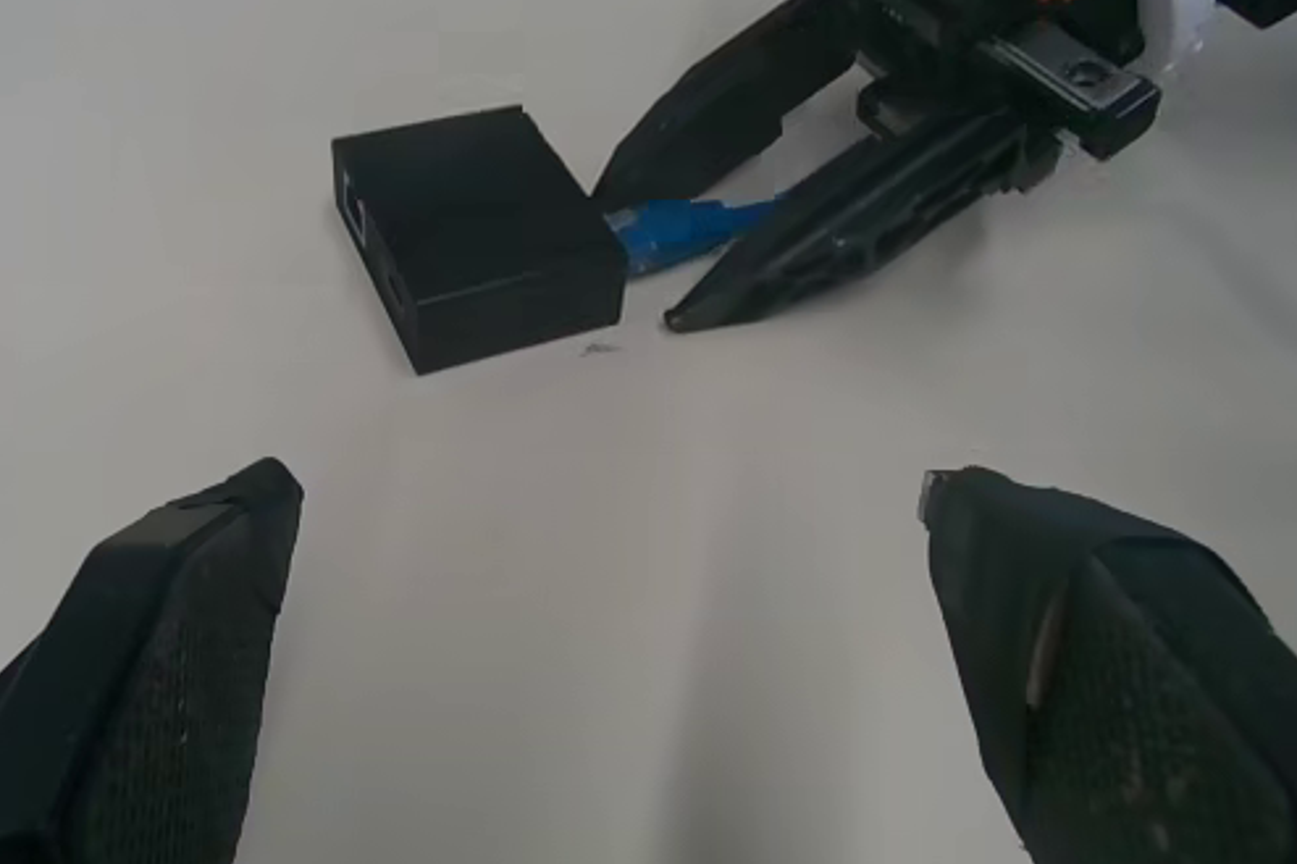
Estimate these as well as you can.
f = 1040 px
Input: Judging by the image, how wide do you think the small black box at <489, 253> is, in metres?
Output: 0.045m
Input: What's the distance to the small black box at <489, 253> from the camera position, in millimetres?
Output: 193mm
